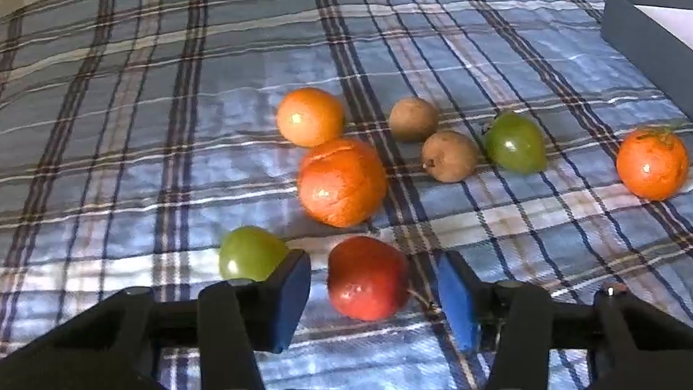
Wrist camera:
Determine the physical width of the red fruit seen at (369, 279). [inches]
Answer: 0.9
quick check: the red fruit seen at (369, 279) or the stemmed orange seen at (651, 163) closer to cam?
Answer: red fruit
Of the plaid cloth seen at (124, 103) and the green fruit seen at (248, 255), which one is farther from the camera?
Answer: plaid cloth
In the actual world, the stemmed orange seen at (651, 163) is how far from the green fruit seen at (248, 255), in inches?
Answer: 7.4
